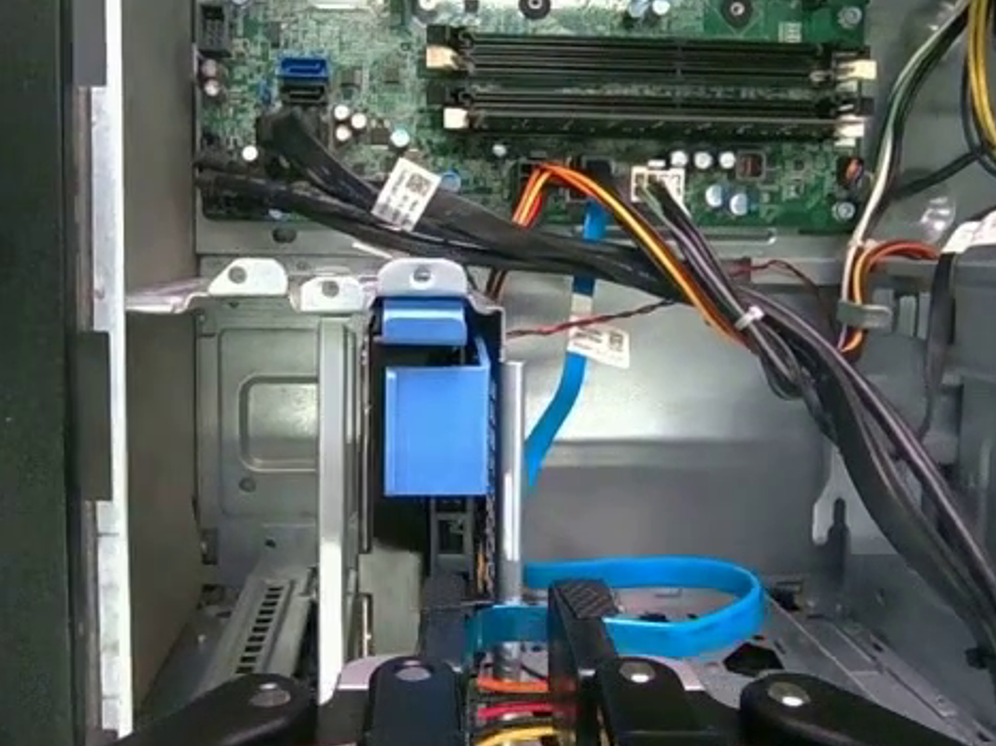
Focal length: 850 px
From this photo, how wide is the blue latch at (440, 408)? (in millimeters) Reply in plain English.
Maybe 22mm.

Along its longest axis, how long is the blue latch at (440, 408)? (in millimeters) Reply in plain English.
Around 40mm, longest side.

